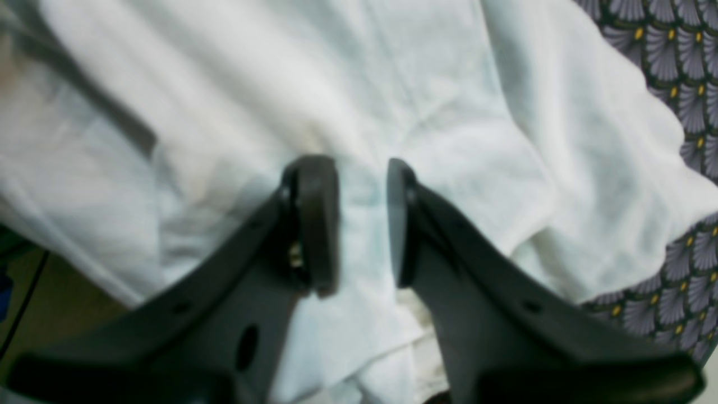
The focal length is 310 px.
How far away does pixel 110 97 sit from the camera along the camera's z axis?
0.316 ft

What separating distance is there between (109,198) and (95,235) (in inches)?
0.57

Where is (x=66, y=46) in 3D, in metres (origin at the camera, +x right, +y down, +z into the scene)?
(-0.092, -0.049, 0.095)

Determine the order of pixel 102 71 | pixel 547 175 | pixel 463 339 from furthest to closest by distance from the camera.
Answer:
pixel 547 175, pixel 102 71, pixel 463 339

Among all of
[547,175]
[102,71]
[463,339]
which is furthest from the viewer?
[547,175]

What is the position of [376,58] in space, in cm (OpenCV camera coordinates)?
(0.6, -5.1, 10.7)

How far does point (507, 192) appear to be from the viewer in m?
0.12

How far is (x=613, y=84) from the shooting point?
11.8 centimetres

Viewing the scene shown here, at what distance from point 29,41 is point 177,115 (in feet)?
0.17

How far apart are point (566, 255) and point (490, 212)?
41mm

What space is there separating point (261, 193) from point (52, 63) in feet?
0.26

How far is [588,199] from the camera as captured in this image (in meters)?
0.12

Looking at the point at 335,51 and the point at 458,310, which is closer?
the point at 458,310

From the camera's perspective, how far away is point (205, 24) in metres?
0.10

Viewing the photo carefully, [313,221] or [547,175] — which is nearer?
[313,221]

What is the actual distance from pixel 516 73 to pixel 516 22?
0.02m

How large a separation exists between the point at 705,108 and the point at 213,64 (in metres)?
0.23

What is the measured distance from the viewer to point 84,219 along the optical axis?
0.353 ft

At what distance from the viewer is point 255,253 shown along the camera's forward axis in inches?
2.91

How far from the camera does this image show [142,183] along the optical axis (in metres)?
0.10

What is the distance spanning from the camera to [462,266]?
0.07 meters

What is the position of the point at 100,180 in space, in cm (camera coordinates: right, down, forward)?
(-9.2, -0.8, 10.8)

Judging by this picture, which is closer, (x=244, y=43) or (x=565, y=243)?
(x=244, y=43)
